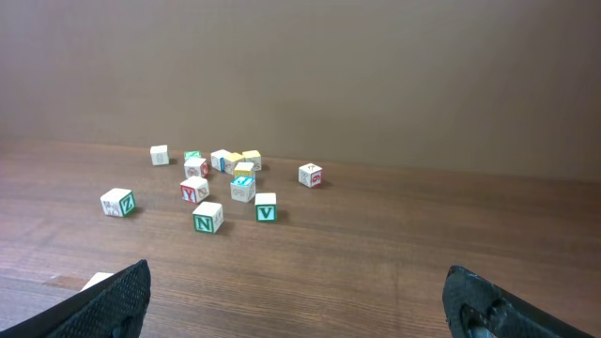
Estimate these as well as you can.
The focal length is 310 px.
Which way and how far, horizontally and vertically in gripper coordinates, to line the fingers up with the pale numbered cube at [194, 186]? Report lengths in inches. Left by 6.4 in, down by 6.0 in
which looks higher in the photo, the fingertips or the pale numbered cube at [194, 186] The pale numbered cube at [194, 186]
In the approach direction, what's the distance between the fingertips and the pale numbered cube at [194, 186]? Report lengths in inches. About 13.7 in
